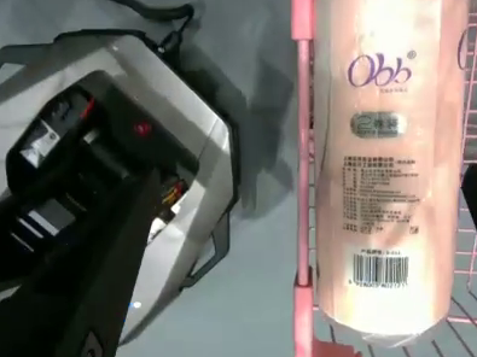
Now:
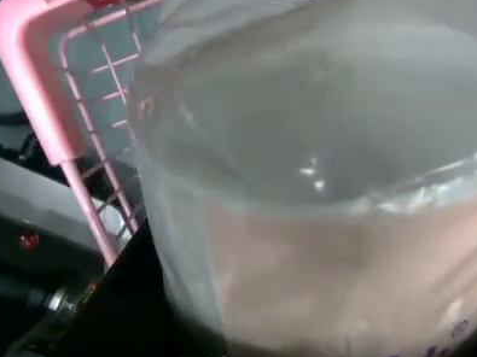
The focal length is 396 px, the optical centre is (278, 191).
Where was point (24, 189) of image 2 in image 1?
[155, 80]
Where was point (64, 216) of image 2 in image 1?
[183, 119]
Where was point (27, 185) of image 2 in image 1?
[160, 77]
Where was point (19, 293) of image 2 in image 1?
[119, 170]
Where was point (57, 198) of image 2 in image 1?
[182, 99]
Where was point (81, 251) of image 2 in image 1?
[184, 153]
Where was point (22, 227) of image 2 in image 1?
[141, 113]
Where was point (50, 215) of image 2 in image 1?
[170, 113]
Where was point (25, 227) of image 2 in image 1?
[144, 114]
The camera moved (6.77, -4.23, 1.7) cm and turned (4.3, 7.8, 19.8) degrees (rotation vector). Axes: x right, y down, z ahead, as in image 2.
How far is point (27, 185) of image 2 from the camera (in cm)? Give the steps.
Same point in image 1: (160, 77)
Lens distortion: small
With the camera's turn undone = (160, 77) rotated by (-4.3, -7.8, -19.8) degrees = (73, 160)
Disparity in x = 73 - 27 = 46 px
Pixels from centre = 73 - 278 = -205 px
Depth = (focal length * move right - pixels from centre * move ahead) / disparity = (396 * 6.77 - (-205) * 1.7) / 46 = (2680.92 - (-348.5)) / 46 = 3029.42 / 46 = 65.9 cm
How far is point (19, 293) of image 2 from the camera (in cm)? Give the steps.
Same point in image 1: (119, 170)
Lens distortion: small
With the camera's turn undone = (119, 170) rotated by (-4.3, -7.8, -19.8) degrees = (60, 268)
Disparity in x = 60 - 19 = 41 px
Pixels from centre = 60 - 278 = -218 px
Depth = (focal length * move right - pixels from centre * move ahead) / disparity = (396 * 6.77 - (-218) * 1.7) / 41 = (2680.92 - (-370.6)) / 41 = 3051.52 / 41 = 74.4 cm
